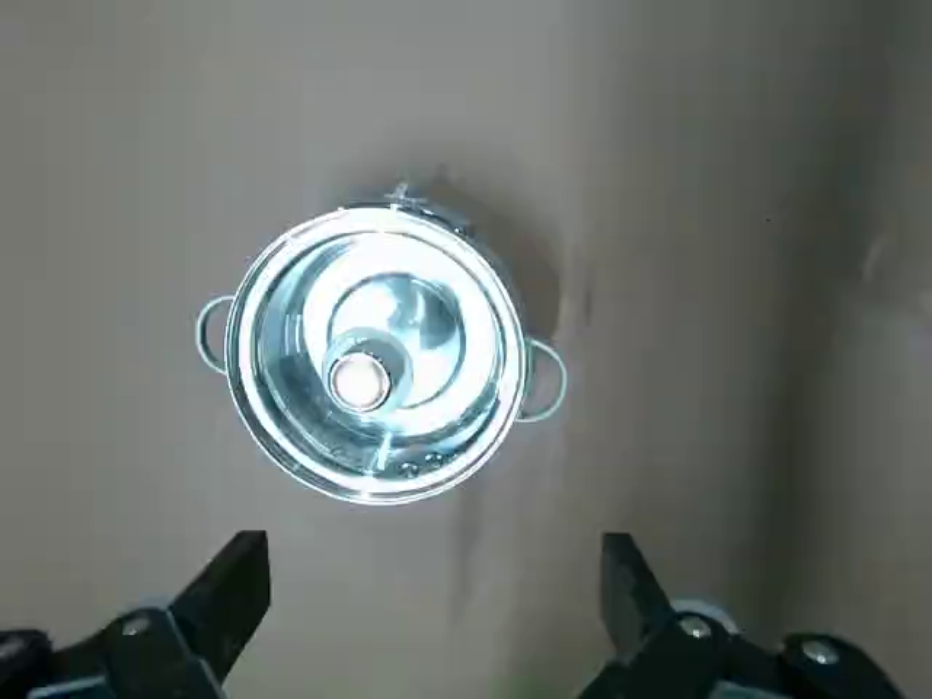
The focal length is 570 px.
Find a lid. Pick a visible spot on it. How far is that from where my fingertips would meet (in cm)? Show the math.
Where the fingertips would meet: at (438, 540), depth: about 15.6 cm
Lid: at (376, 363), depth: about 40.0 cm
Ahead = object depth - fingertip depth = 40.0 - 15.6 = 24.4 cm
Right of the fingertips: about -5.7 cm
Down from the fingertips: about -4.7 cm
Total distance = sqrt(ahead^2 + right^2 + down^2) = sqrt(24.4^2 + (-5.7)^2 + (-4.7)^2) = 25.5 cm
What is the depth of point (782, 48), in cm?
51.3
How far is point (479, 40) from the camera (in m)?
0.52
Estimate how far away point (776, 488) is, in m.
0.60
